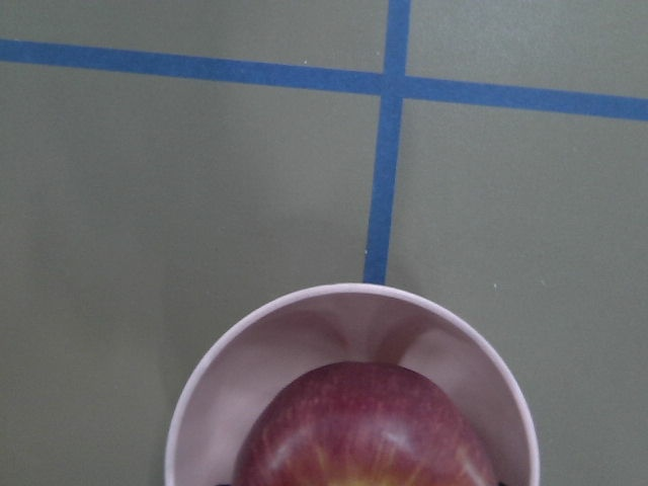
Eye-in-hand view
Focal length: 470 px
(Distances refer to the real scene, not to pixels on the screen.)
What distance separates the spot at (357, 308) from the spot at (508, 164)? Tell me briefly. Roughly 9.8 centimetres in a straight line.
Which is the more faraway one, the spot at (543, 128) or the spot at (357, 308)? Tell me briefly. I think the spot at (543, 128).
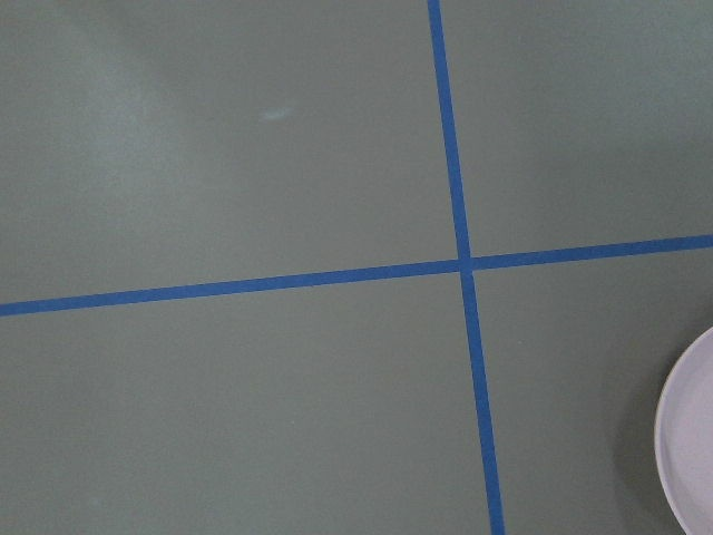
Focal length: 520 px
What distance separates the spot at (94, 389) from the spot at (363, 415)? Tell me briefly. Roughly 21.7 centimetres in a straight line.
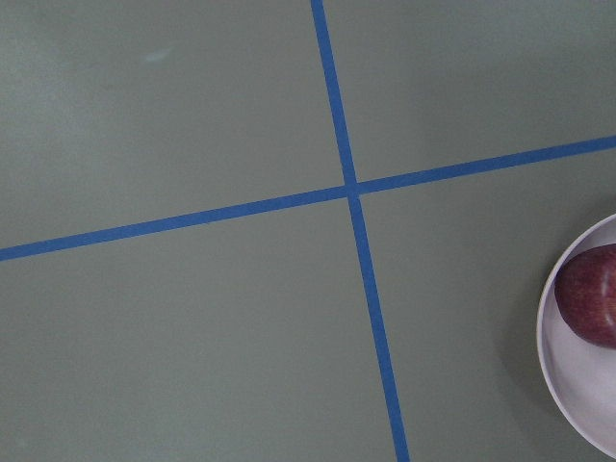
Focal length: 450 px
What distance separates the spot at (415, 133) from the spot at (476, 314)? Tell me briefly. Roughly 15.7 centimetres in a straight line.
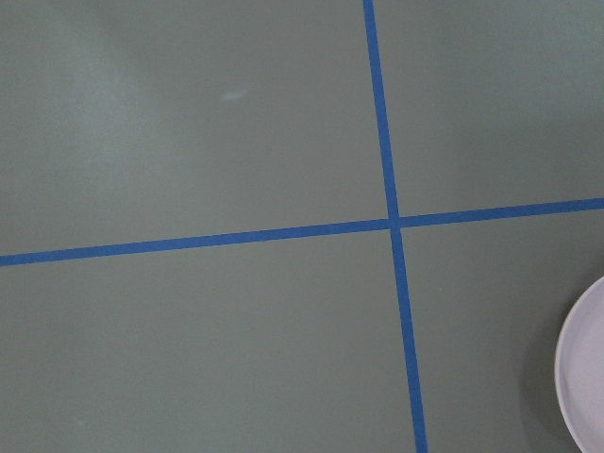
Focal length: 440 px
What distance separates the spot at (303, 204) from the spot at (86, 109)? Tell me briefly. Roughly 24.1 centimetres in a straight line.
